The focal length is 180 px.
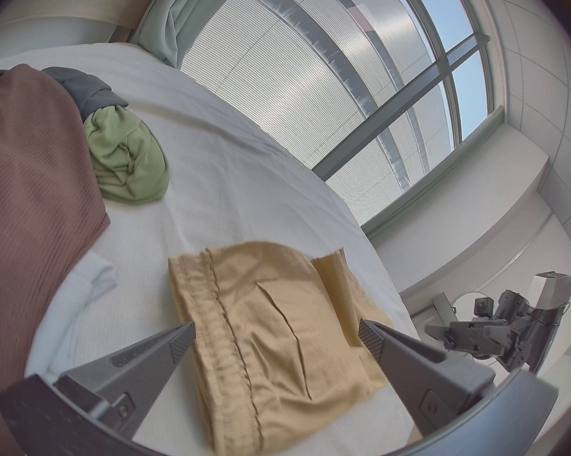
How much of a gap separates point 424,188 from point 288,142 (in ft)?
5.150

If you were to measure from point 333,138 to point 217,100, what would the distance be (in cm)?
96.8

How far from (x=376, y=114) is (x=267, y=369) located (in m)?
1.682

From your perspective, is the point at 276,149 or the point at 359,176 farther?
the point at 359,176

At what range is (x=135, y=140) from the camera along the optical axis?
0.136 m

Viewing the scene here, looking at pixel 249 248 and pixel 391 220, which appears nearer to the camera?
pixel 249 248

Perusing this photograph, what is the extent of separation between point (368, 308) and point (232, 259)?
384 mm

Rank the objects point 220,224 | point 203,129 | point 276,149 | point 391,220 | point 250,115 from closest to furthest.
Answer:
point 220,224
point 203,129
point 276,149
point 250,115
point 391,220

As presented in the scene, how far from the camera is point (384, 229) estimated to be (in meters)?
1.943

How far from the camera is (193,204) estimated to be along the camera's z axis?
7.95 inches

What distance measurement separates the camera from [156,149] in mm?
162

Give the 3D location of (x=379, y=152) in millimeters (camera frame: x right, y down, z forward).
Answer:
(840, -683, 1414)

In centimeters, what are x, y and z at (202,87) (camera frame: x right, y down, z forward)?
(-39.4, -69.6, 67.0)

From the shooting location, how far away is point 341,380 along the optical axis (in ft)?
0.425

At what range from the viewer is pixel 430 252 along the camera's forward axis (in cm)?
154.9

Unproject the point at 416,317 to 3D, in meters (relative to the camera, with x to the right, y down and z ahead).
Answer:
(1.749, 1.148, 1.839)

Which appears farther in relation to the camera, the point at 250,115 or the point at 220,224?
the point at 250,115

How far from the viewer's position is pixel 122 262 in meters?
0.104

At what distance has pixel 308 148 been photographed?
1.337 meters

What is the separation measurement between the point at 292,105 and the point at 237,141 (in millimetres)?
859

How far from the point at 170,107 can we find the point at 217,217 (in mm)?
310

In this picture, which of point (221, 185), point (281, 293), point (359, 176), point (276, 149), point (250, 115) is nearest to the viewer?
point (281, 293)

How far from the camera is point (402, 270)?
5.552 feet
